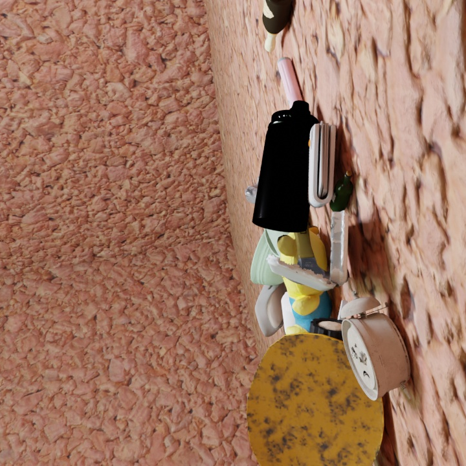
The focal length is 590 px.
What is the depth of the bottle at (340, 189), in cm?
82.9
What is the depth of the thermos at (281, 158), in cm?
93.8
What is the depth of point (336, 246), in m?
0.765
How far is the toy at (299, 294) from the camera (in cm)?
106.2
